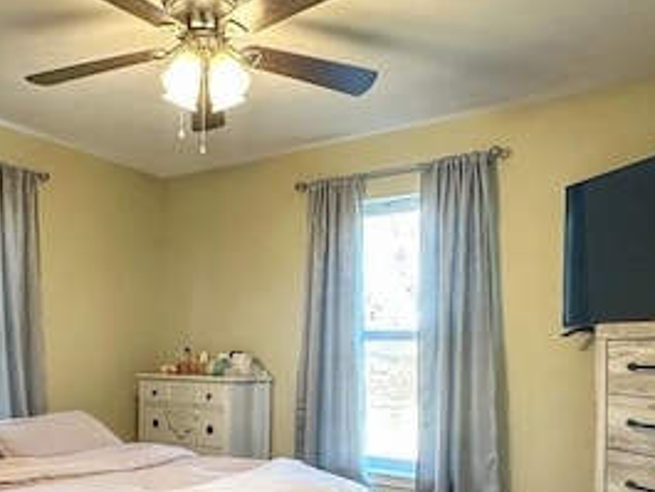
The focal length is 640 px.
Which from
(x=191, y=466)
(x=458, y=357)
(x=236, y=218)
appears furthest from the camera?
(x=236, y=218)

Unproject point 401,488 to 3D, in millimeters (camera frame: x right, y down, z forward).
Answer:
(410, 1398, 3524)

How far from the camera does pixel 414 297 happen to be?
12.2ft

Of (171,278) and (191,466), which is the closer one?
(191,466)

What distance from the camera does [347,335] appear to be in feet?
12.3

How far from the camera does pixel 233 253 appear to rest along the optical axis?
4324mm

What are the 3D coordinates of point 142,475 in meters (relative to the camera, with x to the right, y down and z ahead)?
(-0.77, 0.95, 2.46)

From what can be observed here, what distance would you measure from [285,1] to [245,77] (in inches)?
15.2

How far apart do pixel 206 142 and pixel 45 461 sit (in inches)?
81.8

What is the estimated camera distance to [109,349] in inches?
160

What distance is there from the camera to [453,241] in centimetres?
350

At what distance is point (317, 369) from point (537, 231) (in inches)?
55.6

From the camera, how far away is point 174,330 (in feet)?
14.7

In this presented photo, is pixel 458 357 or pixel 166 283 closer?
pixel 458 357

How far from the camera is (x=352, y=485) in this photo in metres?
2.45

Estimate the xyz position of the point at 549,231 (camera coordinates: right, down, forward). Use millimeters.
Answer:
(1081, -33, 3354)

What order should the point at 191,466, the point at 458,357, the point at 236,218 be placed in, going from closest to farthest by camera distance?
1. the point at 191,466
2. the point at 458,357
3. the point at 236,218

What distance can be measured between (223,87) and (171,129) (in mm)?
1579

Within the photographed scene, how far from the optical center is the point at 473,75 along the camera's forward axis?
315 centimetres

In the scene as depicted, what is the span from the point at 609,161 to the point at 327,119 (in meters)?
1.42

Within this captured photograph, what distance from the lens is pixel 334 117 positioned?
11.9 feet

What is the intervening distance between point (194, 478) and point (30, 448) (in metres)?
0.98

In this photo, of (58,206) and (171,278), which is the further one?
(171,278)
